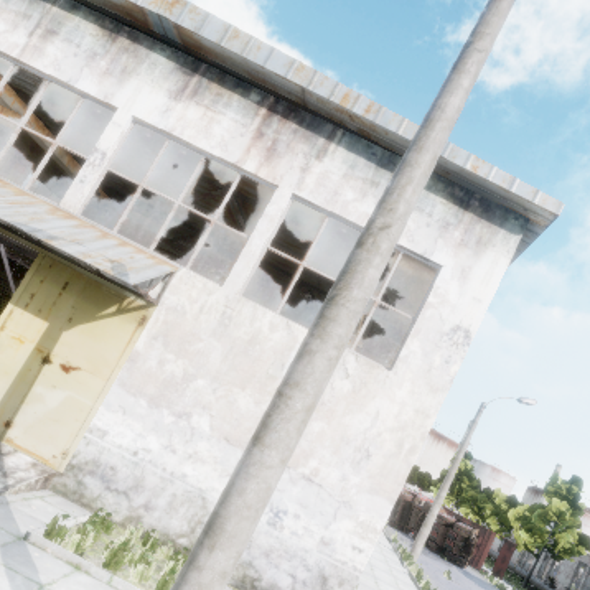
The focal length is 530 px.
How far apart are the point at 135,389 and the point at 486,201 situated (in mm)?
8729

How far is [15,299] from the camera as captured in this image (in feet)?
39.6

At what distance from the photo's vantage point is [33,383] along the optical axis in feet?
37.7

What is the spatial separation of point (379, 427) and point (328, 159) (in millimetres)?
6148

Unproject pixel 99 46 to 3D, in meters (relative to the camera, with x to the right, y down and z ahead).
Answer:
(-4.40, -5.56, 13.68)

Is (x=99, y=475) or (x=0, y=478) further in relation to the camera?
(x=99, y=475)

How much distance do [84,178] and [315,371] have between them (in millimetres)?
9885

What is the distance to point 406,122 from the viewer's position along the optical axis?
11.9m

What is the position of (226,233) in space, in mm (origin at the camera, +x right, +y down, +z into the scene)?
(-3090, -2722, 26101)

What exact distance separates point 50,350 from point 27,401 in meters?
1.16

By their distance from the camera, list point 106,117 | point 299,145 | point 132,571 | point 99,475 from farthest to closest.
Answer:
point 106,117 → point 299,145 → point 99,475 → point 132,571

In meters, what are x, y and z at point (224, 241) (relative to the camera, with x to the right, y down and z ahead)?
(-3.36, -2.47, 27.58)

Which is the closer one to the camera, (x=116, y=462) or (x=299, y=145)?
(x=116, y=462)

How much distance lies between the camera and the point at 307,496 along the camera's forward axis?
1041cm

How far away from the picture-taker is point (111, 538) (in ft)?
31.9

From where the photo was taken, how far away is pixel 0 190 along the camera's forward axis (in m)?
12.1

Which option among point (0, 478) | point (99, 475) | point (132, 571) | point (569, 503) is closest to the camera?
point (132, 571)

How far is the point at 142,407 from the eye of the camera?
36.7 feet

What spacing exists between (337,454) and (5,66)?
18276 millimetres

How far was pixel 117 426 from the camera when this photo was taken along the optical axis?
36.5ft

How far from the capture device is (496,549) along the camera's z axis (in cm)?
5664

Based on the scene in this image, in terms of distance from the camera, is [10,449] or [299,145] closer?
[10,449]

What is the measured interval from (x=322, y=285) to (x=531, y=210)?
48.7 ft
